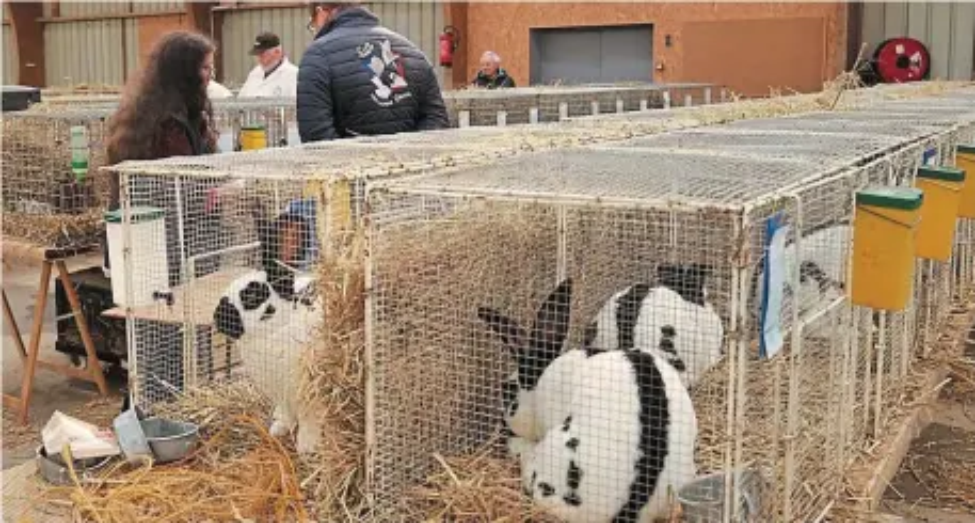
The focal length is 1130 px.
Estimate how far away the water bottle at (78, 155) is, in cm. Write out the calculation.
Edge pixels: (78, 125), (81, 179)
Physical size ~ 24.5 cm
Size in pixels = sqrt((81 - 78)**2 + (179 - 125)**2) = 54 px
Distance = focal length * physical size / size in pixels = 1130 * 24.5 / 54 = 512.7 cm
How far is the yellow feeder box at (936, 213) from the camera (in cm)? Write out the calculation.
Edge pixels: (941, 166), (929, 259)
Physical size ~ 26.4 cm
Size in pixels = sqrt((941 - 929)**2 + (259 - 166)**2) = 94 px
Distance = focal length * physical size / size in pixels = 1130 * 26.4 / 94 = 317.4 cm
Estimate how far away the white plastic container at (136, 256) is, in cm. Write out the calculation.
Edge pixels: (134, 206), (140, 307)
Physical size ~ 26.4 cm
Size in pixels = sqrt((140 - 134)**2 + (307 - 206)**2) = 101 px
Distance = focal length * physical size / size in pixels = 1130 * 26.4 / 101 = 295.4 cm
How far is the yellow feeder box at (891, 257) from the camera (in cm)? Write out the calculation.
Edge pixels: (890, 186), (877, 309)
Physical size ~ 27.1 cm
Size in pixels = sqrt((890 - 877)**2 + (309 - 186)**2) = 124 px
Distance = focal length * physical size / size in pixels = 1130 * 27.1 / 124 = 247.0 cm
